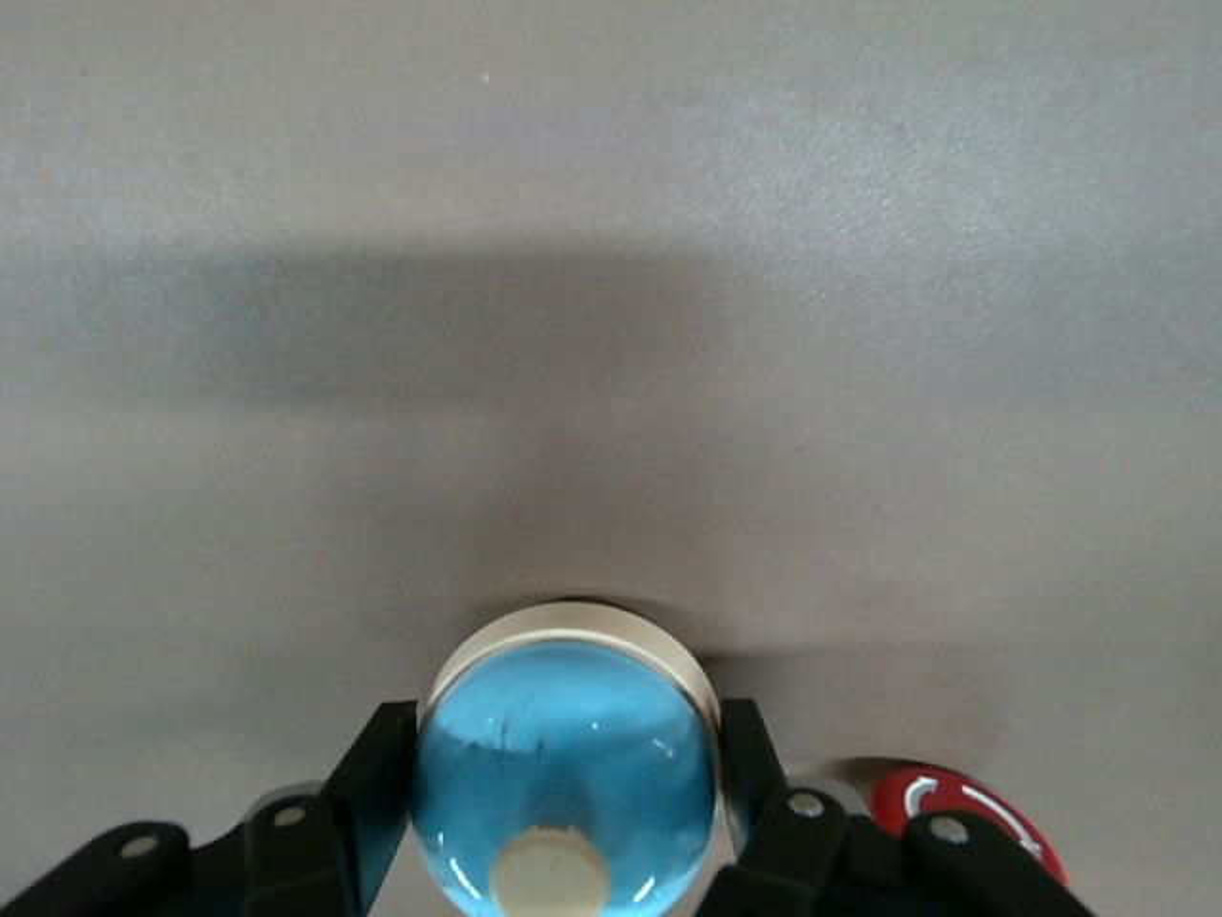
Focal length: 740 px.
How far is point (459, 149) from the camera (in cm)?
13.6
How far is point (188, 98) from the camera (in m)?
0.14
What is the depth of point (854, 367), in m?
0.14
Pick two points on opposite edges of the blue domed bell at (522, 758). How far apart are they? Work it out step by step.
True span ≈ 5.5 cm
Edge pixels: (417, 758), (718, 758)
Span in pixels = 718 - 417 = 301 px
